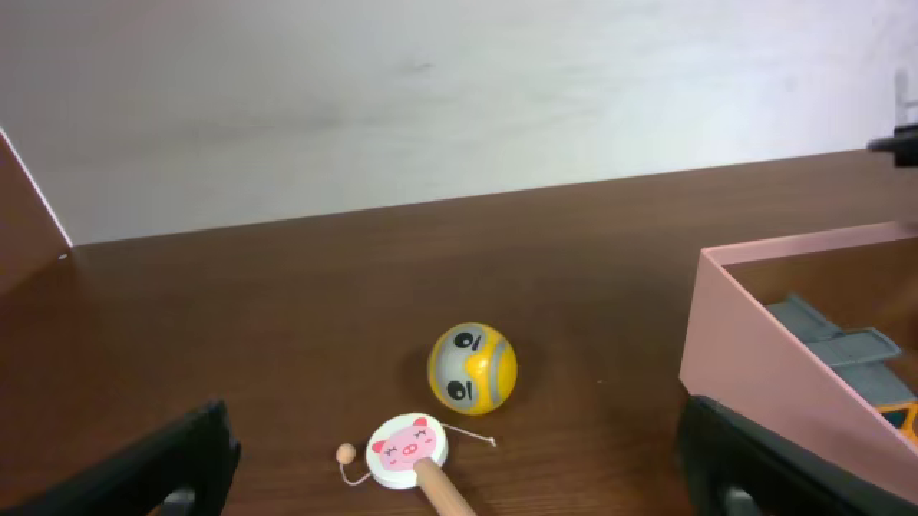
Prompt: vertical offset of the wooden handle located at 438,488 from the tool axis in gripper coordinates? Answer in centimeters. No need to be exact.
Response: 15 down

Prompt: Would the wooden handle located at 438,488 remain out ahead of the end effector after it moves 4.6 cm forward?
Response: yes

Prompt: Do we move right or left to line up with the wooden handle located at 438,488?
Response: left

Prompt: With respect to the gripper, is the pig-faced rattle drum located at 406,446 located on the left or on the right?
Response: left

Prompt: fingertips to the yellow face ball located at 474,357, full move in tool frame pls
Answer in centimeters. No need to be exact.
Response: 1 right, 10 down, 16 forward

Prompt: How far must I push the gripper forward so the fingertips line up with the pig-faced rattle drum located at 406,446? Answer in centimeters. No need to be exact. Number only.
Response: 13

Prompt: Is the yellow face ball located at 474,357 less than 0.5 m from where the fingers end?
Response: yes

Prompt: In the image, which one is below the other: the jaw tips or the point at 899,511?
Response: the point at 899,511

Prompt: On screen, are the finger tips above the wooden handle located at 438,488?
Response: yes

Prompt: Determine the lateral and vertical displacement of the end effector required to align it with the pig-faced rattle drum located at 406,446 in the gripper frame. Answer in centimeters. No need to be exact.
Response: 3 left, 15 down

